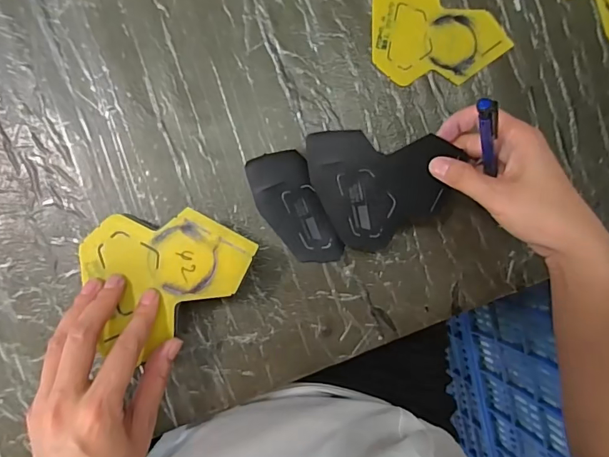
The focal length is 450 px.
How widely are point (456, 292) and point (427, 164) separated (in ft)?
0.408

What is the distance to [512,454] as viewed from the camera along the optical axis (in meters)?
0.873

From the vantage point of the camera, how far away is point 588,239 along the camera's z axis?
299mm

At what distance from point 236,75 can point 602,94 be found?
1.117ft

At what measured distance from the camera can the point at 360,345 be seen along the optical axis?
38.9 centimetres

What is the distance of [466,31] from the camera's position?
1.333 ft

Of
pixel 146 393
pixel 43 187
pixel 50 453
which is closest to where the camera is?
pixel 50 453

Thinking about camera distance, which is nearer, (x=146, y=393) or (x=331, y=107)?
(x=146, y=393)

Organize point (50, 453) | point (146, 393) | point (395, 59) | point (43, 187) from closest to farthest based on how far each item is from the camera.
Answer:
point (50, 453), point (146, 393), point (43, 187), point (395, 59)

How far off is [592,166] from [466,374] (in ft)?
2.188

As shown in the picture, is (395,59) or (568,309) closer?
(568,309)

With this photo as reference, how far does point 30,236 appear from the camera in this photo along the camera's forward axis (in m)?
0.356

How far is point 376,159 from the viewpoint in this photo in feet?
1.176

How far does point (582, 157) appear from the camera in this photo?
423mm

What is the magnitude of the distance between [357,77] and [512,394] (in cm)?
68.6

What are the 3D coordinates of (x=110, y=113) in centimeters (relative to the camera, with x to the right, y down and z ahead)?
(-15.9, -9.4, 36.9)

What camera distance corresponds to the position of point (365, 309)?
1.286ft

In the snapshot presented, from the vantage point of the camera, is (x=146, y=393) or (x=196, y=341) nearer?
(x=146, y=393)

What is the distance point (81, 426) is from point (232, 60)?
0.958 ft

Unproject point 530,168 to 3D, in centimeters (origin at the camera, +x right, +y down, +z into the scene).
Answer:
(15.6, -4.1, 31.3)

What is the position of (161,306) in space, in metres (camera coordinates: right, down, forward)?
(-0.102, 0.055, 0.320)

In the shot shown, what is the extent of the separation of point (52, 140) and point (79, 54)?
2.89 inches

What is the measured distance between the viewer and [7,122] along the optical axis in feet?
1.164
